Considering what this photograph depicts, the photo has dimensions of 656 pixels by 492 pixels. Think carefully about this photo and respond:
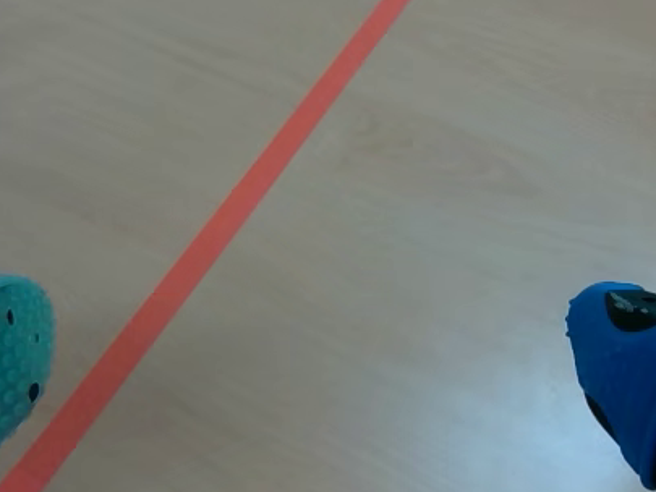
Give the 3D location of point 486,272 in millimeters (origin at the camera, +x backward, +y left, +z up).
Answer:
(-375, -95, -16)

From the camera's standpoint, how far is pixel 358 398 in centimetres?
33.3

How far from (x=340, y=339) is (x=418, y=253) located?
0.243ft

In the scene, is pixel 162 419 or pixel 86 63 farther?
pixel 86 63

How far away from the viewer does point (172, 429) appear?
12.88 inches

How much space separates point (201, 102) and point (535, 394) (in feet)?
0.98

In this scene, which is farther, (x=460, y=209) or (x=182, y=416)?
(x=460, y=209)

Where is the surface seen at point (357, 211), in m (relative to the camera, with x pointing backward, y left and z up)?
(-0.403, -0.019, 0.022)

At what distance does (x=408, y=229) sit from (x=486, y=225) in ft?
0.16

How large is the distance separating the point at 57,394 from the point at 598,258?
0.32m

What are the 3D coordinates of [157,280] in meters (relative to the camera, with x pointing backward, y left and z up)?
(-0.379, 0.099, -0.021)

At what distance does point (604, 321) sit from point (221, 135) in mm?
374

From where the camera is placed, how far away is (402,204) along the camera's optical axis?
405 millimetres

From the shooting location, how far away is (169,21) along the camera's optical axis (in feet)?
1.69

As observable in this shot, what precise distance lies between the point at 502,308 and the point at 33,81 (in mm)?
370

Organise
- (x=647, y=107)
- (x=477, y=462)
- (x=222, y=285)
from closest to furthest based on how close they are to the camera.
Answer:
(x=477, y=462), (x=222, y=285), (x=647, y=107)

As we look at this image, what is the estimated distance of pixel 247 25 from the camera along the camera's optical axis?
0.51 meters

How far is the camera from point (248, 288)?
374 millimetres

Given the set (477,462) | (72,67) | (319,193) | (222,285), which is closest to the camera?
(477,462)

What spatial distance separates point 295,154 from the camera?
431 mm

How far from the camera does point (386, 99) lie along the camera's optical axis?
0.46m

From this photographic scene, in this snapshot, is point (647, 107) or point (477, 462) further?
point (647, 107)

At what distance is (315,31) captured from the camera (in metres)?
0.50
